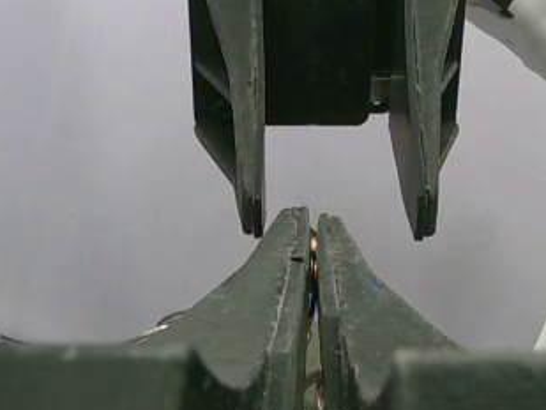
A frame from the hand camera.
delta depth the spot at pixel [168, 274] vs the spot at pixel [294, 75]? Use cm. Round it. 59 cm
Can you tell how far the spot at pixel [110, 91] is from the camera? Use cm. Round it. 79 cm
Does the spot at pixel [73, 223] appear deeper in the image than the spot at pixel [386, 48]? Yep
